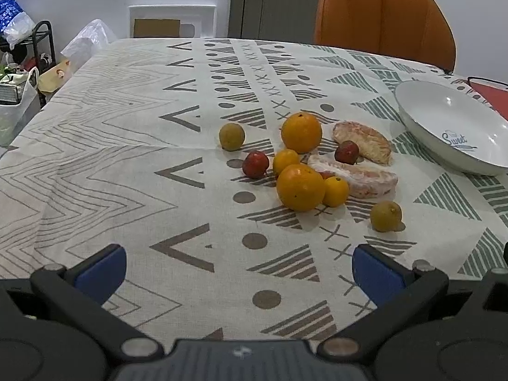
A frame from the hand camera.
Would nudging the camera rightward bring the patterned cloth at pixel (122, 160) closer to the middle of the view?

no

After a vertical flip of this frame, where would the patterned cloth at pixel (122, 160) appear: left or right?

left

